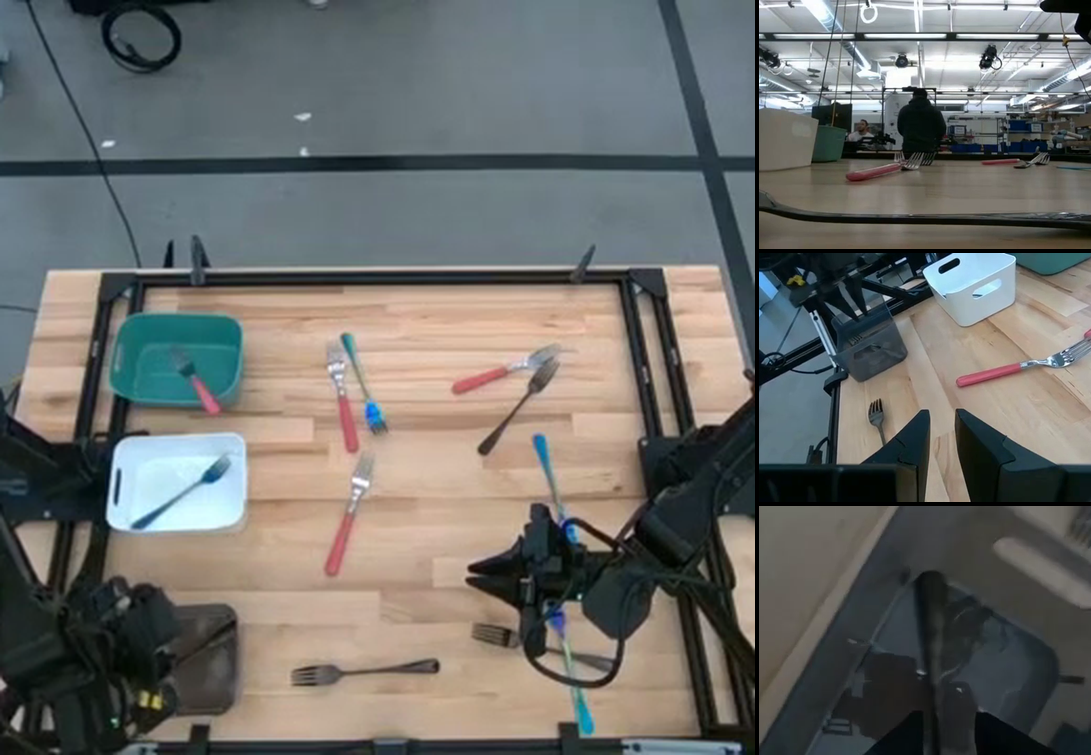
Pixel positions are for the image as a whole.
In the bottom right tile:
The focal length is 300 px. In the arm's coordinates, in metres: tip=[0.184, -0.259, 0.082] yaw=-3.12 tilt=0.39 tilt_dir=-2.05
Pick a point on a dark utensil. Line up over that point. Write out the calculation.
Dark utensil: pixel (931, 625)
Where the gripper would land: (915, 703)
Offset right in the picture ≈ 0.009 m
Offset up in the picture ≈ 0.050 m
Picture right, in the arm's axes = (cos(yaw), sin(yaw)) = (cos(-3.12), sin(-3.12)) = (-1.000, -0.022)
Picture up, in the arm's axes = (-sin(yaw), cos(yaw)) = (0.022, -1.000)
Move = offset right × picture right + offset up × picture up = 0.009 × (-1.000, -0.022) + 0.050 × (0.022, -1.000) = (-0.008, -0.050) m
Target = tip + move = (0.184, -0.259) + (-0.008, -0.050) = (0.176, -0.309) m
Length of the move = √((-0.008)² + (-0.050)²) = 0.051 m
Lined up before moving (within 0.02 m)? 0.051 ≥ 0.02, so no
